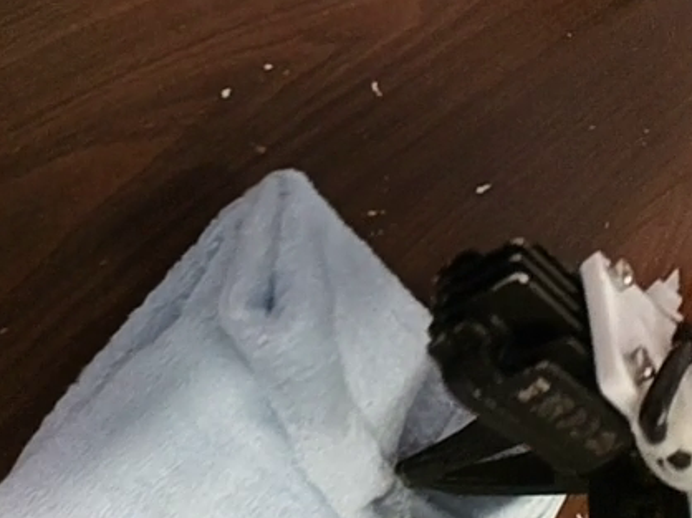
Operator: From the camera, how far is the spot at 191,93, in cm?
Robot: 19.7 cm from the camera.
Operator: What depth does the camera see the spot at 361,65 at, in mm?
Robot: Maybe 231 mm.
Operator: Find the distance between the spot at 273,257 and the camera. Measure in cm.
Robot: Estimated at 16.1 cm.
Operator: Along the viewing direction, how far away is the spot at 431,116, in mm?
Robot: Approximately 245 mm.
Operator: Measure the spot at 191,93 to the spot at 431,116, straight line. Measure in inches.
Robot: Around 4.2 in.
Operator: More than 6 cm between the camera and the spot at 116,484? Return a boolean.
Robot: true
